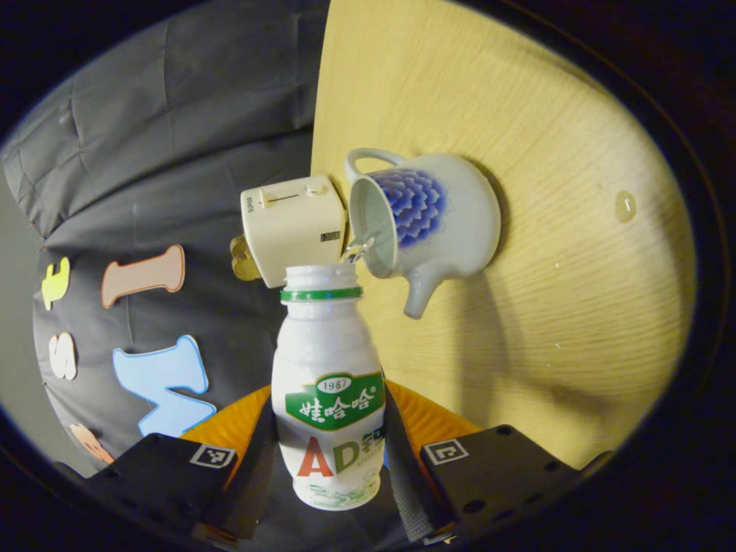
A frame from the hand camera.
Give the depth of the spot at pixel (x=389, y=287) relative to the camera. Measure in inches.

11.8 inches

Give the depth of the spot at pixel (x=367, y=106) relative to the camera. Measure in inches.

6.9 inches

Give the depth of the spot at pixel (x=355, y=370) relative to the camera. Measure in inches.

3.9 inches

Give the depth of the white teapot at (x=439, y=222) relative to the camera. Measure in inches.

3.7 inches

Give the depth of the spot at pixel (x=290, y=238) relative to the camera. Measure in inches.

13.3 inches

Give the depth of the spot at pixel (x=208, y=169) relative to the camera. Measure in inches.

16.7 inches

